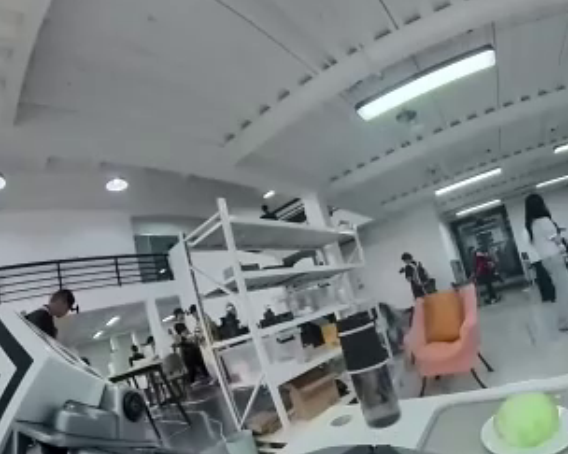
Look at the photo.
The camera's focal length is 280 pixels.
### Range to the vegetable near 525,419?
About 0.7 ft

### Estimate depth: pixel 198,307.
About 7.5 ft

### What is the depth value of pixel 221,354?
About 7.0 ft

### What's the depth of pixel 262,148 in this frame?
About 11.0 ft

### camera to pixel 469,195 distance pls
About 15.3 ft

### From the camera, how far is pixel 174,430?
About 8.4 ft

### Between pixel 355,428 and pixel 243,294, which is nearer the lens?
Pixel 355,428

